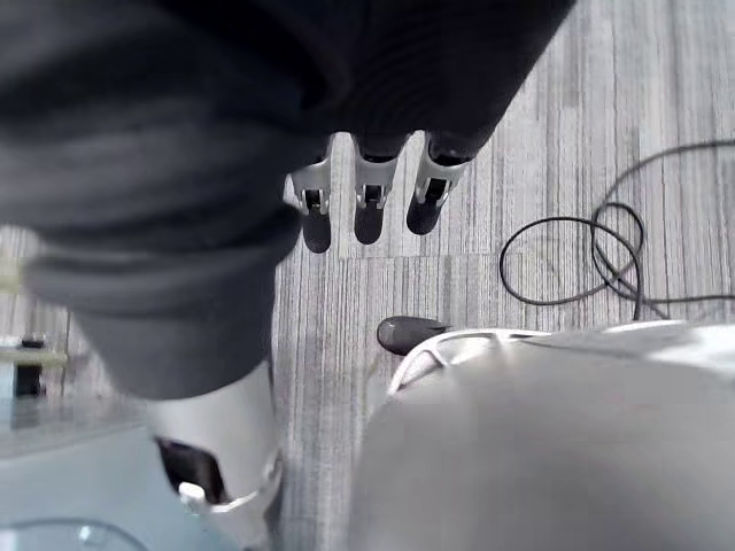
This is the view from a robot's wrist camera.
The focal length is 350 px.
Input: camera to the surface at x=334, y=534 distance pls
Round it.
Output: Approximately 57 cm
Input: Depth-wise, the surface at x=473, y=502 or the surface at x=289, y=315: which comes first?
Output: The surface at x=473, y=502
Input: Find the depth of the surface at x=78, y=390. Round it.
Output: Approximately 71 cm
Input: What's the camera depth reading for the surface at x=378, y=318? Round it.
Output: Approximately 62 cm
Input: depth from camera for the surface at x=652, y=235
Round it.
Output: Approximately 54 cm
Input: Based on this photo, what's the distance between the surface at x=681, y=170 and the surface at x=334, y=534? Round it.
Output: Approximately 81 cm
